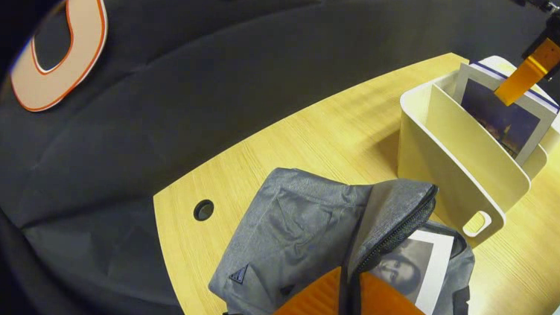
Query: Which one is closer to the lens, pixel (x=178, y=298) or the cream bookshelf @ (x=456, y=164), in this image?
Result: The cream bookshelf @ (x=456, y=164)
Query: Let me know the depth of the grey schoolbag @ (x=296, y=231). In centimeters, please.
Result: 38.7 centimetres
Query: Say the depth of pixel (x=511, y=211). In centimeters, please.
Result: 28.1 centimetres
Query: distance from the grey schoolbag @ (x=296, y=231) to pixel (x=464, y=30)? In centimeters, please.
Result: 92.1 centimetres
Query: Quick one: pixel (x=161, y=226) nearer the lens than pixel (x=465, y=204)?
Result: No
